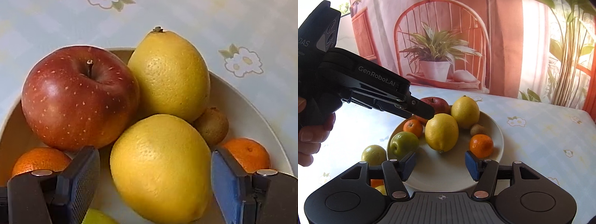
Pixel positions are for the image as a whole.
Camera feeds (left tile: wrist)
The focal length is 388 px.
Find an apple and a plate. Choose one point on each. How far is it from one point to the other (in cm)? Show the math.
Apple: pixel (79, 97), depth: about 18.3 cm
Plate: pixel (254, 123), depth: about 26.5 cm
Difference in the image plane: about 10.9 cm
Depth difference = 26.5 - 18.3 = 8.2 cm
Total distance = sqrt(difference in the image plane^2 + depth difference^2) = sqrt(10.9^2 + 8.2^2) = 13.6 cm
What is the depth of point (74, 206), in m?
0.096
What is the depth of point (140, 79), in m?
0.226
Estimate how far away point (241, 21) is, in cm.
38.2
